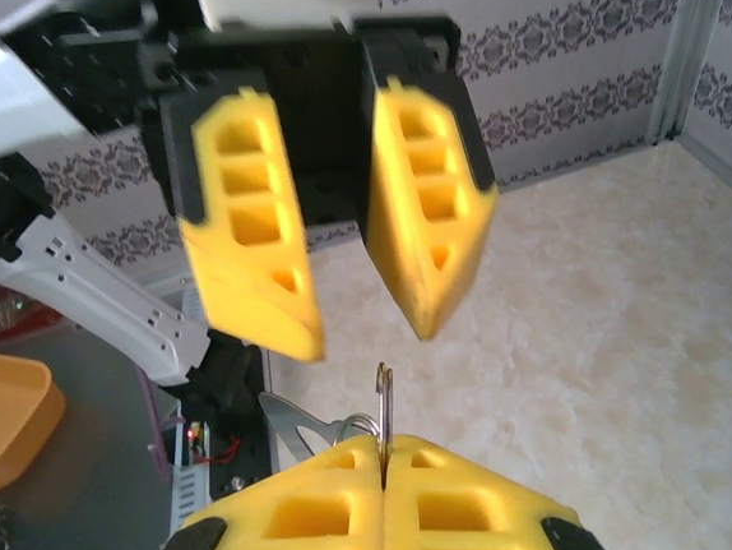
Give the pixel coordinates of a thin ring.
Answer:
(383,402)

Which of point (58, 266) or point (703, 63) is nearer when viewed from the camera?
point (58, 266)

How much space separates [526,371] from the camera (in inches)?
23.27

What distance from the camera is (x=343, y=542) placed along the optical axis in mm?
59

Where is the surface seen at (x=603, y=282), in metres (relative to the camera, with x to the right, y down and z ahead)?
(0.314, 0.010, 0.649)

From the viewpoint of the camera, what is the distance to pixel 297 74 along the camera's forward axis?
0.147m

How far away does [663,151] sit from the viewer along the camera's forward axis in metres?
0.788

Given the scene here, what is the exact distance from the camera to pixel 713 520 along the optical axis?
17.76 inches

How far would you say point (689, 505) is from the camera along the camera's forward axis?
1.520 feet

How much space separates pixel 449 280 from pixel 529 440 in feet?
1.594

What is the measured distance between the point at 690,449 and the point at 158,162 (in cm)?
56.0

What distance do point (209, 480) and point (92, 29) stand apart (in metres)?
0.507

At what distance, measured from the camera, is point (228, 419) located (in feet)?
1.915

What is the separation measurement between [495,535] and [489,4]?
731mm

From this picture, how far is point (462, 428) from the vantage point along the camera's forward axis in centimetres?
56.4

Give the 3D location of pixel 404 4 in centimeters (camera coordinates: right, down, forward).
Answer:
(5.0, -34.7, 63.7)

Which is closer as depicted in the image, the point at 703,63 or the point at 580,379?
the point at 580,379

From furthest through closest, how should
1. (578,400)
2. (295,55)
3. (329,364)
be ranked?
1. (329,364)
2. (578,400)
3. (295,55)
